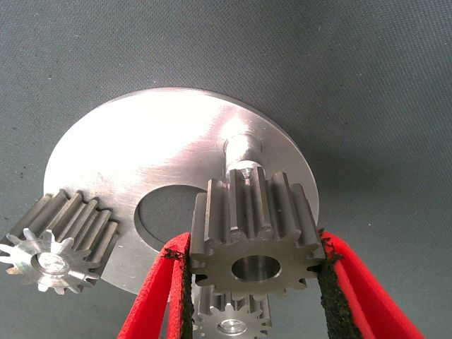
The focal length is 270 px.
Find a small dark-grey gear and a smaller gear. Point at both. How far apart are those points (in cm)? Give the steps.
Small dark-grey gear: pixel (256, 245), depth ≈ 7.6 cm
Smaller gear: pixel (222, 317), depth ≈ 13.6 cm
Offset across the image ≈ 5.5 cm
Depth offset = 13.6 − 7.6 = 6.0 cm
Distance = √(offset across the image² + depth offset²) = √(5.5² + 6.0²) = 8.1 cm
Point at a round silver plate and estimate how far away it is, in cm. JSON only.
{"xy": [150, 140], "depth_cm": 11.7}
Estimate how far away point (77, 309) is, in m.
0.19
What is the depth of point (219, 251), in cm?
7.7
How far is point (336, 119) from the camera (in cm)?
11.8
